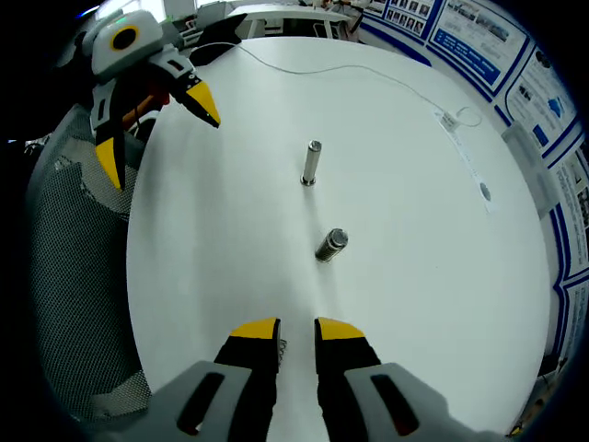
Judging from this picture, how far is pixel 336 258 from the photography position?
18.2 centimetres

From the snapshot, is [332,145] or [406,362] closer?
[406,362]

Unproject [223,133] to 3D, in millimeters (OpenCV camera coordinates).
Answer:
(-101, -129, 227)

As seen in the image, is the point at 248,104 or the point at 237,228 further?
the point at 248,104

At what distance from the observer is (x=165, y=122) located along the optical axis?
0.235 metres

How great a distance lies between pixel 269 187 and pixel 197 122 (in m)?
0.170

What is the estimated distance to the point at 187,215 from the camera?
0.185m

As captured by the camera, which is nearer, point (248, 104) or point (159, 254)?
point (159, 254)

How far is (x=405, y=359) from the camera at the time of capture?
149mm

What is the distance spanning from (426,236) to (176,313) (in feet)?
0.949

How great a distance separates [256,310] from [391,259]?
144 millimetres

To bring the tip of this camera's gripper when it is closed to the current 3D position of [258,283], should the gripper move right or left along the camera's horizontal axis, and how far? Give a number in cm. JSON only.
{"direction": "left", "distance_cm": 4.0}

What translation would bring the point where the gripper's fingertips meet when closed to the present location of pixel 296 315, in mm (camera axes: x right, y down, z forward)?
(-5, 16, 36)

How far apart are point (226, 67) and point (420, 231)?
490 millimetres

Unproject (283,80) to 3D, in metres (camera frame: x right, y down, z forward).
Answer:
(-0.026, -0.274, 0.285)

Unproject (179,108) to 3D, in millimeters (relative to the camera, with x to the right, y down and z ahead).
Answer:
(-209, -212, 248)

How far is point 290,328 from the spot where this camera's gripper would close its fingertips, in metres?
0.043

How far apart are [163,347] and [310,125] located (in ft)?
1.063

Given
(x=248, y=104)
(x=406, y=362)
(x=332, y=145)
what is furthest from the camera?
(x=248, y=104)

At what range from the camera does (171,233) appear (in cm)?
17.7

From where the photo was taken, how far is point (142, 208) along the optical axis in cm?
18.3

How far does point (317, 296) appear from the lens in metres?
0.169

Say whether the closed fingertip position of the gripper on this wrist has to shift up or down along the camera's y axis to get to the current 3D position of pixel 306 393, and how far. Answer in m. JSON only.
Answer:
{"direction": "down", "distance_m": 0.095}

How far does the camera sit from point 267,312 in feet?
0.526

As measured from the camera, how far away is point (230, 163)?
0.210 meters

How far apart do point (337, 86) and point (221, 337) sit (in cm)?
42.1

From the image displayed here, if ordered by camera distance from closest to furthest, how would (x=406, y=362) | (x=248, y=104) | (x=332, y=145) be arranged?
1. (x=406, y=362)
2. (x=332, y=145)
3. (x=248, y=104)
